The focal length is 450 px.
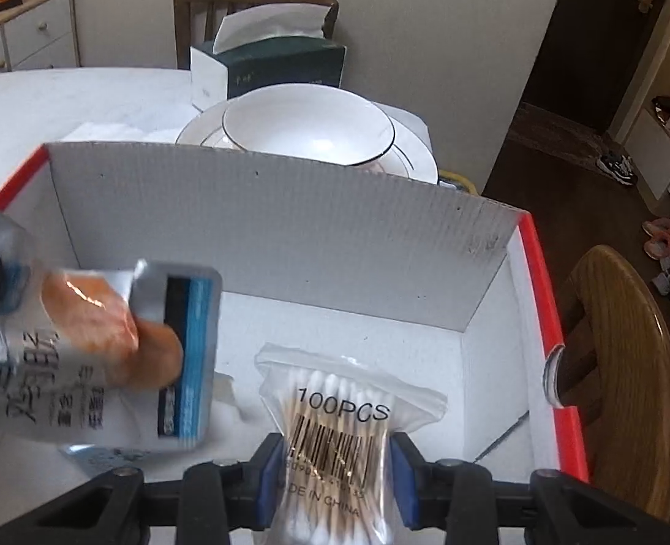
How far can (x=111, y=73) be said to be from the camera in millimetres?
542

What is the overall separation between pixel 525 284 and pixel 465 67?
3.491 ft

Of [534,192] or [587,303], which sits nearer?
[587,303]

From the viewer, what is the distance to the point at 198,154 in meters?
0.228

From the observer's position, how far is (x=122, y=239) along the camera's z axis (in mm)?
273

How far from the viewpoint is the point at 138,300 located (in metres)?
0.147

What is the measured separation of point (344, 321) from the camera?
29.5 centimetres

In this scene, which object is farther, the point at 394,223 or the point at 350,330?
the point at 350,330

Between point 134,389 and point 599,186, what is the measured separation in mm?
2508

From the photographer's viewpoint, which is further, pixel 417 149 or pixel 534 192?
pixel 534 192

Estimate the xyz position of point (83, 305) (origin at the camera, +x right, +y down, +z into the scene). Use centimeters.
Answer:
(-8.1, 0.8, 13.1)

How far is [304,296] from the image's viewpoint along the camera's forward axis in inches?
11.61

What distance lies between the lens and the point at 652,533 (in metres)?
0.051

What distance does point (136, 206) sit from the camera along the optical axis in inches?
9.98

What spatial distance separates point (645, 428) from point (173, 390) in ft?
0.987

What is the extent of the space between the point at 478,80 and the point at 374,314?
1031 millimetres

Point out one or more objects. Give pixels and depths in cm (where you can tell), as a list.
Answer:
- red-and-white cardboard box [264, 206]: 24.8 cm
- silver snack pouch [68, 359]: 12.0 cm
- small blue packet [105, 460]
- wooden chair [625, 359]: 31.8 cm

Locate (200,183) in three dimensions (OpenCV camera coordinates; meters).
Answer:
(-0.073, -0.050, 0.240)
